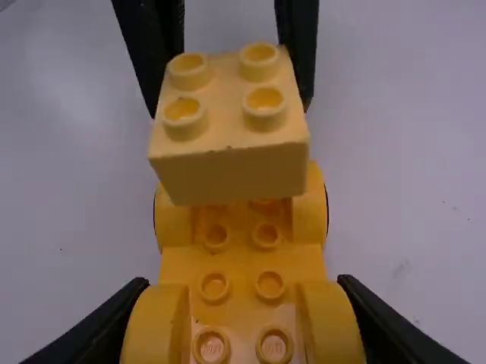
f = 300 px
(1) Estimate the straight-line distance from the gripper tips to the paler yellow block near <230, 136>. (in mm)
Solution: Approx. 56 millimetres.
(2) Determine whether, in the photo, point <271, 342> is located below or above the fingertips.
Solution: Below.
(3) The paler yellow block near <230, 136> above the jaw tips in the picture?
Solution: Yes.
